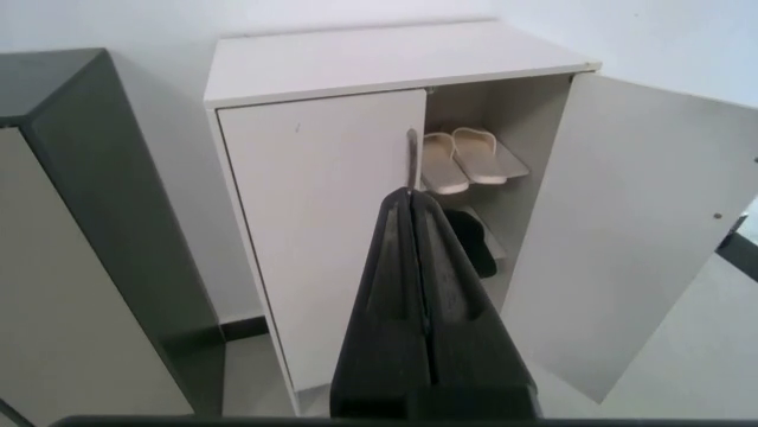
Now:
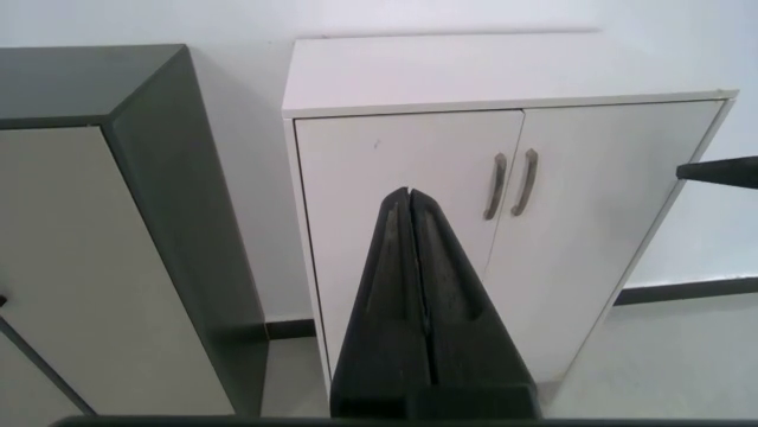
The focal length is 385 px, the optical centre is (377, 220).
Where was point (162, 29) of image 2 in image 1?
[79, 34]
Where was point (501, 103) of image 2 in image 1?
[406, 84]
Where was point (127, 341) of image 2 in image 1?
[70, 348]
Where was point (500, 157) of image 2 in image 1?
[411, 132]
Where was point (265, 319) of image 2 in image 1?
[220, 321]
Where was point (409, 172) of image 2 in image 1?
[331, 153]
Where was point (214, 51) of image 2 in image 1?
[137, 54]
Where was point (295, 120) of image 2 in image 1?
[217, 110]
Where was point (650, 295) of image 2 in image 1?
hidden
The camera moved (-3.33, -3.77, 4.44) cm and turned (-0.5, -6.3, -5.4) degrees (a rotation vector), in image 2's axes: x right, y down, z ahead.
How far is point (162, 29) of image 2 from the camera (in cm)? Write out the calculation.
Match in image 1: (79, 34)
Lens distortion: small
Corrected for the turn = (79, 34) rotated by (0.5, 6.3, 5.4) degrees = (158, 20)
Parallax in y = 20 − 29 = -9 px, too small to triangulate
Depth by eye ≈ 57.6 cm
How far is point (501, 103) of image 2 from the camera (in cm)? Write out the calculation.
Match in image 1: (406, 84)
Lens distortion: small
Corrected for the turn = (406, 84) rotated by (0.5, 6.3, 5.4) degrees = (462, 83)
Parallax in x = 462 − 501 = -39 px
Pixels from centre = 462 − 377 = 85 px
Depth = (focal length × move right − pixels from centre × move ahead) ÷ parallax = (385 × (-3.33) − 85 × 4.44) ÷ (-39) = (-1282.05 − 377.4) ÷ (-39) = -1659.45 ÷ (-39) = 42.6 cm
